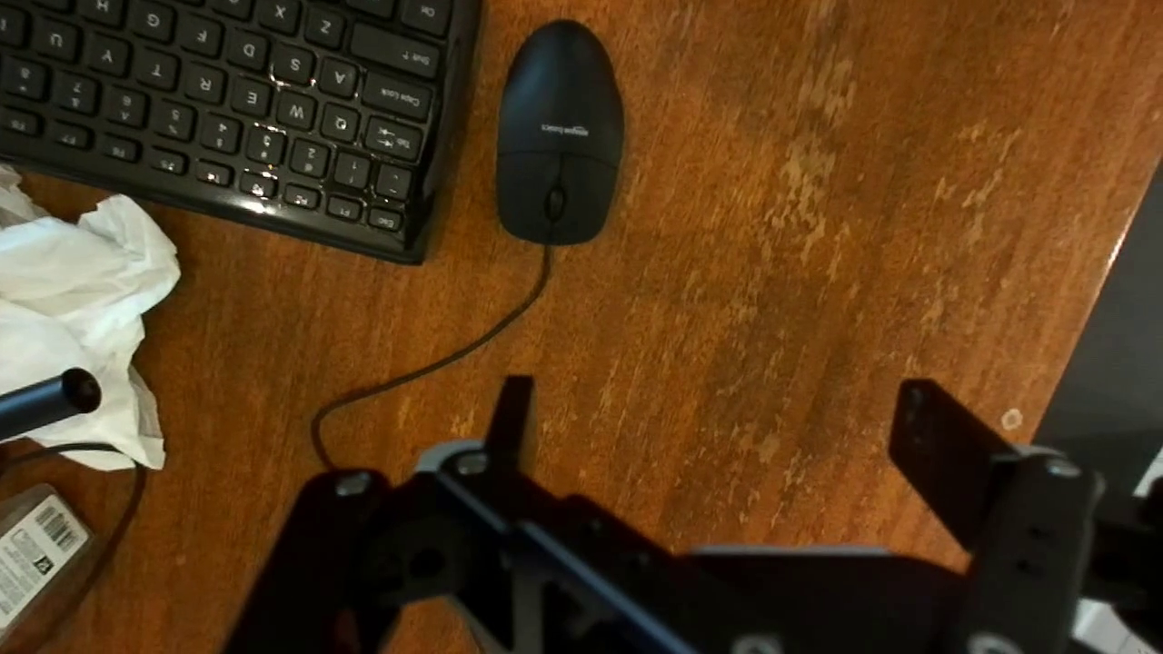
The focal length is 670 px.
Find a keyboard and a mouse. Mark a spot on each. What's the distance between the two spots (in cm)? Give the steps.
Keyboard: pixel (260, 112), depth ≈ 29.3 cm
Mouse: pixel (563, 114), depth ≈ 30.5 cm
Gap in the image plane ≈ 13.3 cm
Depth gap = 30.5 - 29.3 = 1.2 cm
Total distance = sqrt(gap in the image plane^2 + depth gap^2) = sqrt(13.3^2 + 1.2^2) = 13.4 cm
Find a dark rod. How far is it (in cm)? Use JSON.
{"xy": [58, 398], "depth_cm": 27.9}
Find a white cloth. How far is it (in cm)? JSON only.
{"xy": [86, 271], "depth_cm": 30.7}
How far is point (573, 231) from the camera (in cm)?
33.5
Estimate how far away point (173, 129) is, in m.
0.289
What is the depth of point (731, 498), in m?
0.426
